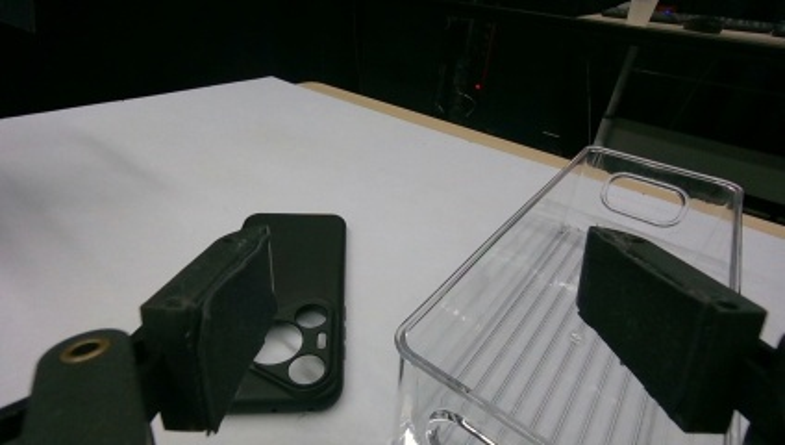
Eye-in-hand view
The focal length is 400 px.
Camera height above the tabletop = 177mm.
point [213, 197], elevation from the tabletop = 0mm.
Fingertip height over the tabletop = 113mm.
